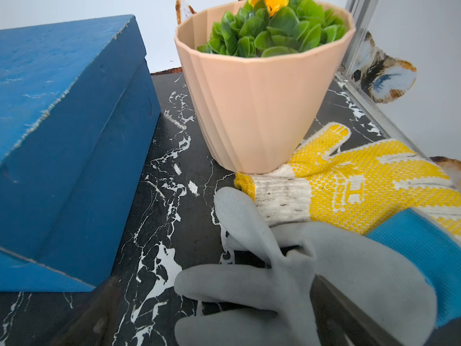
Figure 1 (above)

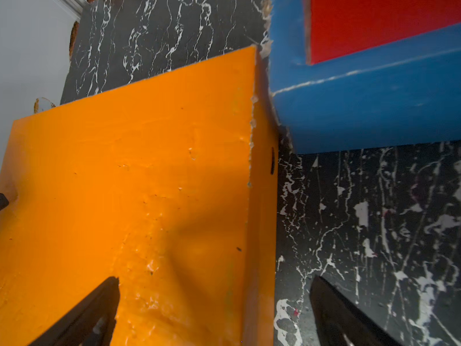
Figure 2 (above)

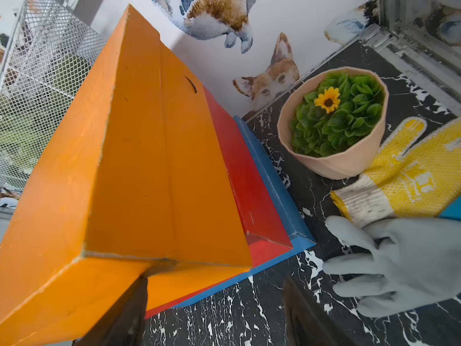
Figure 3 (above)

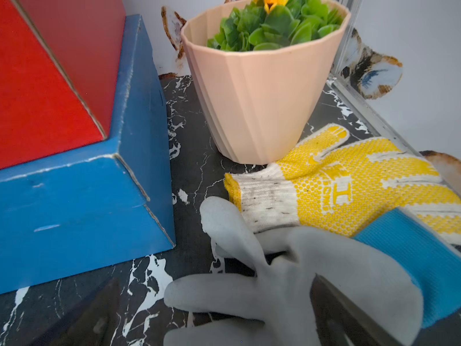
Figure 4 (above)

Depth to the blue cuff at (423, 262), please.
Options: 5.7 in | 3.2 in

5.7 in

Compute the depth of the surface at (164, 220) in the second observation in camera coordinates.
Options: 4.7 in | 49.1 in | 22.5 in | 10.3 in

4.7 in

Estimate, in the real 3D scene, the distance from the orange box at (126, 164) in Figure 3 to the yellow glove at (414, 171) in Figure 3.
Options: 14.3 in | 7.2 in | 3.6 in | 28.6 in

14.3 in

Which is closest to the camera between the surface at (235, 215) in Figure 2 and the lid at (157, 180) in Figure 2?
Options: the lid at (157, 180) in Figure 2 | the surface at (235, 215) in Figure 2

the surface at (235, 215) in Figure 2

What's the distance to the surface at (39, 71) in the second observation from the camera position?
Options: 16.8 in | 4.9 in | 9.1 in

16.8 in

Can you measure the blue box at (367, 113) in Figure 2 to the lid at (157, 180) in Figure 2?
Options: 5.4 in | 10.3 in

5.4 in

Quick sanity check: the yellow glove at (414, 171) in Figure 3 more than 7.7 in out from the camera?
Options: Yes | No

Yes

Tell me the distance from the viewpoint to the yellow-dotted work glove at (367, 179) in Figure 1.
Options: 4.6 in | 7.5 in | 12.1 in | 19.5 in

7.5 in

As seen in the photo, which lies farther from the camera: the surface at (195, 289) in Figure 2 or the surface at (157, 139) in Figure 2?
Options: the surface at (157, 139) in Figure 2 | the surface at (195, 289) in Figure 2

the surface at (157, 139) in Figure 2

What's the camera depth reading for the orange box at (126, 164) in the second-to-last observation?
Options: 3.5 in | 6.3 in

3.5 in

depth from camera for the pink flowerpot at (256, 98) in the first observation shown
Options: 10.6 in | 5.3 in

5.3 in

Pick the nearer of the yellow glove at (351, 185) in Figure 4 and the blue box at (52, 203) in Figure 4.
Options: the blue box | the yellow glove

the blue box

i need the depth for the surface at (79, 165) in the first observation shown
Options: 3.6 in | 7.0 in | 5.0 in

5.0 in

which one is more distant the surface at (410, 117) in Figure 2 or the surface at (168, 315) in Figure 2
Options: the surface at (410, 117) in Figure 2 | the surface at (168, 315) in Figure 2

the surface at (410, 117) in Figure 2

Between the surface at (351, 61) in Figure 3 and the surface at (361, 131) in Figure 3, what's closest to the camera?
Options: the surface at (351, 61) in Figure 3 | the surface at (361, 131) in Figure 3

the surface at (361, 131) in Figure 3

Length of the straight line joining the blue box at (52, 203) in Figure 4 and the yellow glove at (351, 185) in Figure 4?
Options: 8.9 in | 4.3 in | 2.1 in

8.9 in

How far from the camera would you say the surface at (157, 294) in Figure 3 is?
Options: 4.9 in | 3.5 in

4.9 in

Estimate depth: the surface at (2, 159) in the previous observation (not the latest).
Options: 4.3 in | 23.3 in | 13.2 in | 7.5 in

13.2 in

